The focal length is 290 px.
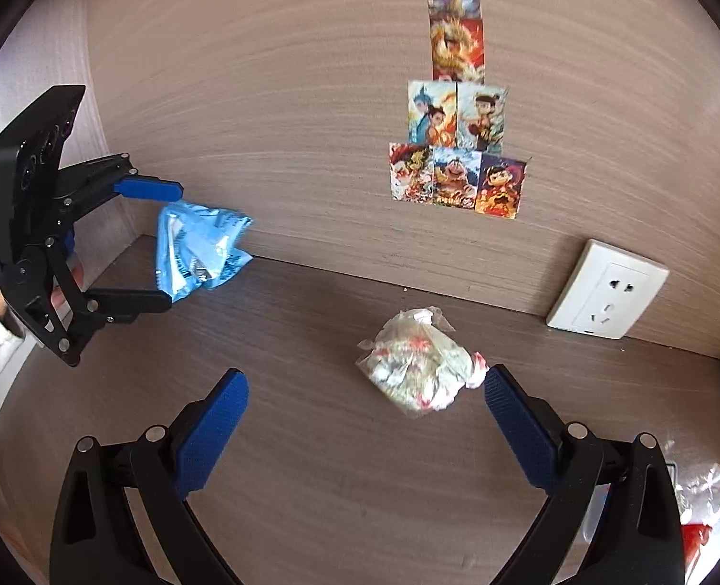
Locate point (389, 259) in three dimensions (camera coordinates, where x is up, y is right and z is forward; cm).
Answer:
(2.5, 2.3, 22.3)

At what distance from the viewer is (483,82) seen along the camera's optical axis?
11.4 cm

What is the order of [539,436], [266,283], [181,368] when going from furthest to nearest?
[266,283] > [181,368] > [539,436]

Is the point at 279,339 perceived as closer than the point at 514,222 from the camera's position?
No

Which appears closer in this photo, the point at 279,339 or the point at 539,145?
the point at 539,145

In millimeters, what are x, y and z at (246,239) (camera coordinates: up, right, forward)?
(50, -109, 264)

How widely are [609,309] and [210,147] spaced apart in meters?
0.34

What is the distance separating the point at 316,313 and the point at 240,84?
0.597ft

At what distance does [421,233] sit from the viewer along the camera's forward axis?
0.20 m

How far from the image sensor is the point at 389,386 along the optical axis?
14.8 centimetres

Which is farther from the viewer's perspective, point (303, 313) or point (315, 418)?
point (303, 313)

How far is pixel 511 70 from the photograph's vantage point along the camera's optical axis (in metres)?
0.10

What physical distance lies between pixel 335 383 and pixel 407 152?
5.92 inches

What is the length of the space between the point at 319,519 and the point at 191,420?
0.10 metres

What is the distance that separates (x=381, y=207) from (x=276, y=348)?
12.3 centimetres

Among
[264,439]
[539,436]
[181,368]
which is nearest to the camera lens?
[539,436]

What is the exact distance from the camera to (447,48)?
107 mm

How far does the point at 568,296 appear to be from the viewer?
172 mm

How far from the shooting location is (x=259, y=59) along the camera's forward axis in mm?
137

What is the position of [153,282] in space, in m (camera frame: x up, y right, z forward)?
(0.010, -0.225, 0.261)

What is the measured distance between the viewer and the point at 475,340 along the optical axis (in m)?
0.20

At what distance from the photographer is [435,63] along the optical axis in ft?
0.38

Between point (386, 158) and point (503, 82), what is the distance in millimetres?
86
